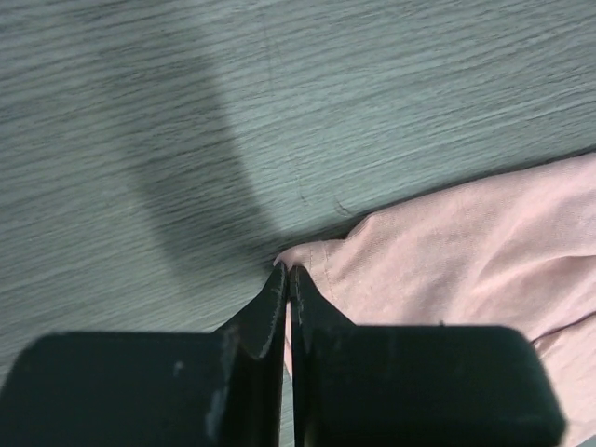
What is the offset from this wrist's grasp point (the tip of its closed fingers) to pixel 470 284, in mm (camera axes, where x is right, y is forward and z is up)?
(90, 35, -12)

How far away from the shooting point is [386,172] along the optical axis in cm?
14.9

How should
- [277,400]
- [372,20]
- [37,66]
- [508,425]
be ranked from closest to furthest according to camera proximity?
1. [508,425]
2. [277,400]
3. [37,66]
4. [372,20]

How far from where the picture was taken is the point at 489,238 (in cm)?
17.5

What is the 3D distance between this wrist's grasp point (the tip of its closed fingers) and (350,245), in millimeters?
28

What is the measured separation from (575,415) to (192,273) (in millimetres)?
335

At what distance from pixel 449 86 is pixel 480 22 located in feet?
0.078

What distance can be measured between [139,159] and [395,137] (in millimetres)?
94

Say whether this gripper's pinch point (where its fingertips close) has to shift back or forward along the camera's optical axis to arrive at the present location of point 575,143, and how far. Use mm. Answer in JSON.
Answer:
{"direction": "forward", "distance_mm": 24}

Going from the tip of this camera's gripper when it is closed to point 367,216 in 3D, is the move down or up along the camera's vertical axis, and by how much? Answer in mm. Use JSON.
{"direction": "up", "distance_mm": 22}

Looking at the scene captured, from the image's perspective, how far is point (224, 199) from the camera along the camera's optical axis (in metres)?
0.133

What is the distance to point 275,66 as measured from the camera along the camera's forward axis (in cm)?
11.9

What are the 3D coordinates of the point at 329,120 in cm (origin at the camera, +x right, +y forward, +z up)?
(1.1, 13.2, 3.8)

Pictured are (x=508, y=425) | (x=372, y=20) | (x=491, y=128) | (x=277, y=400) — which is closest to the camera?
(x=508, y=425)

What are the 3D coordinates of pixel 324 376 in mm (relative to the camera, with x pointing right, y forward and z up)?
(2, 34, -14)

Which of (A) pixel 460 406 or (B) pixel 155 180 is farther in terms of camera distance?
(B) pixel 155 180

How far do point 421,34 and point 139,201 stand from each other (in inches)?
4.50

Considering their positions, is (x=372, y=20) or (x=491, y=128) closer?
(x=372, y=20)

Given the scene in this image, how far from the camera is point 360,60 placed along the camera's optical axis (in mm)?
126

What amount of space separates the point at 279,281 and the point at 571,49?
0.153 meters

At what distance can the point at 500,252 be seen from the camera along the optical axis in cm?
18.5

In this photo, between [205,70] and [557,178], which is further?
[557,178]

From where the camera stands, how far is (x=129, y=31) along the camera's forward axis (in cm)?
10.3

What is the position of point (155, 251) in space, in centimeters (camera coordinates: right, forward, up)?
(-5.2, 13.4, -1.0)

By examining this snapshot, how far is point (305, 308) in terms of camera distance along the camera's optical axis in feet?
0.312

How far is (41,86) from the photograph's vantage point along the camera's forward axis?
4.02 inches
